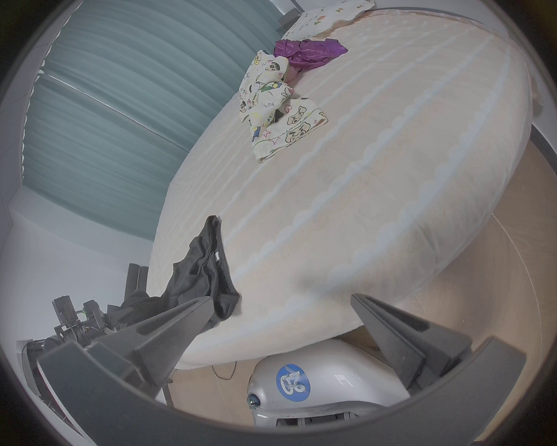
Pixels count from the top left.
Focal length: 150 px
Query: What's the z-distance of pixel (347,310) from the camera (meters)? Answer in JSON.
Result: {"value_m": 0.127}
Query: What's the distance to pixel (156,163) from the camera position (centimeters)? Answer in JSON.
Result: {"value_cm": 133.1}
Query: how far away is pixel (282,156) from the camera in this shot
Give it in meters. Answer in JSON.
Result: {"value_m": 0.245}
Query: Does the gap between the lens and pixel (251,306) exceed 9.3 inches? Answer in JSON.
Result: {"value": false}
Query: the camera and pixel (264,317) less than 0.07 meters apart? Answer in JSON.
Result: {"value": false}
